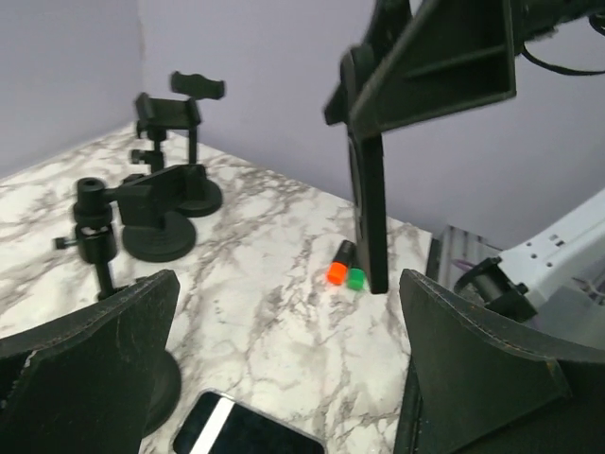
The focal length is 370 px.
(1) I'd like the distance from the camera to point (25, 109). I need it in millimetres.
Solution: About 619 millimetres.
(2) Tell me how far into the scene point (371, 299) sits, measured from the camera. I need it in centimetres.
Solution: The depth is 58.0 centimetres.
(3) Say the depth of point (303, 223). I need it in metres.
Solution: Roughly 0.695 metres from the viewpoint.
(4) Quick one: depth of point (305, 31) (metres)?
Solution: I'd estimate 0.665 metres.
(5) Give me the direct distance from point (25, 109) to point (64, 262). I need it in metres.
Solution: My estimate is 0.305 metres.
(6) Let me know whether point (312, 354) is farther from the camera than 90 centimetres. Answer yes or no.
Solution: No
